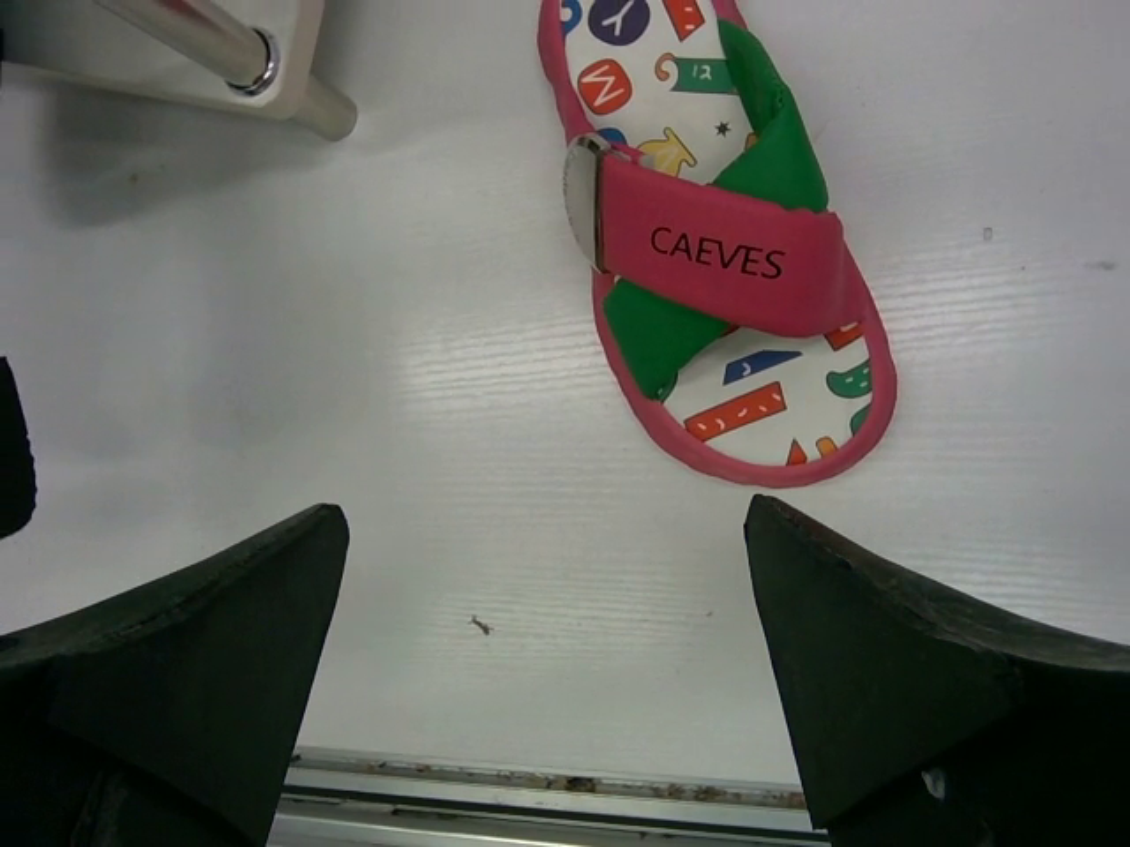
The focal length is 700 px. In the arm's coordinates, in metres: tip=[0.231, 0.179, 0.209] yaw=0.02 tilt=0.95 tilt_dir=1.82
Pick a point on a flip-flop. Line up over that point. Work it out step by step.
Flip-flop: pixel (719, 348)
Going straight down, the gripper lands at: (677, 486)
Error right in the image ≈ 0.023 m
Error up in the image ≈ 0.059 m
Image right, in the arm's axes = (cos(yaw), sin(yaw)) = (cos(0.02), sin(0.02)) = (1.000, 0.020)
Image up, in the arm's axes = (-sin(yaw), cos(yaw)) = (-0.020, 1.000)
Move = error right × image right + error up × image up = 0.023 × (1.000, 0.020) + 0.059 × (-0.020, 1.000) = (0.022, 0.059) m
Goal = tip + move = (0.231, 0.179) + (0.022, 0.059) = (0.253, 0.238) m
Distance to move = √(0.022² + 0.059²) = 0.063 m
Already lined up (within 0.02 m)? 0.063 ≥ 0.02, so no
